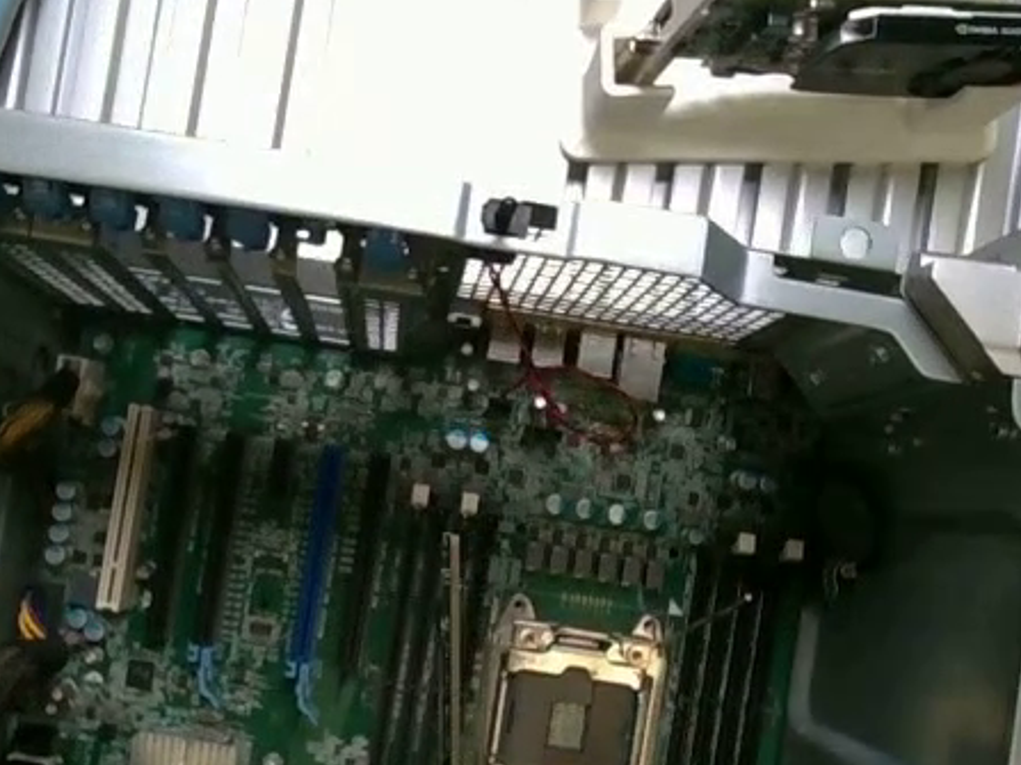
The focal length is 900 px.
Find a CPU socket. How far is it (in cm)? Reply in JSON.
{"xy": [576, 690], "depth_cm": 38.1}
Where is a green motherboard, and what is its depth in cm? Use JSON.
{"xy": [261, 683], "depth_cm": 38.4}
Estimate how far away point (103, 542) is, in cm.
38.2
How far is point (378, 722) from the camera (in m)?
0.381
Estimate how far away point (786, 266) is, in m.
0.257
